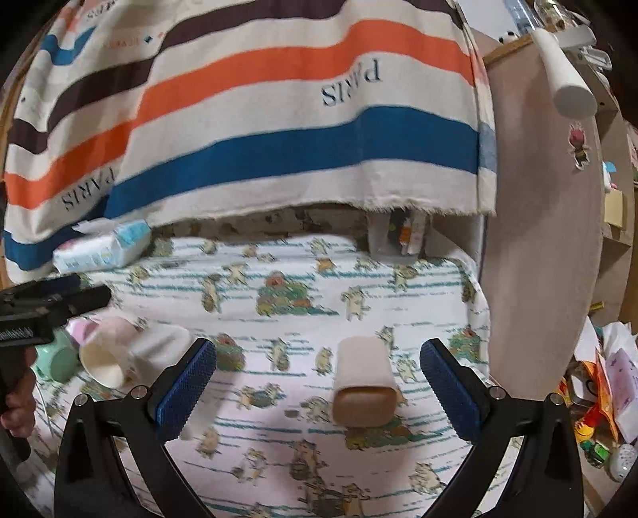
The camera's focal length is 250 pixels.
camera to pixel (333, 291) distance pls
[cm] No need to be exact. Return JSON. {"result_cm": 33}
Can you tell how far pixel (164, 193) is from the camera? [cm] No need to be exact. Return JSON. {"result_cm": 34}
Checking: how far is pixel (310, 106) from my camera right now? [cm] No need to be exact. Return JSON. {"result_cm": 29}
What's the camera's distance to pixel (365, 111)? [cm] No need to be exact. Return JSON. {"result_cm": 23}
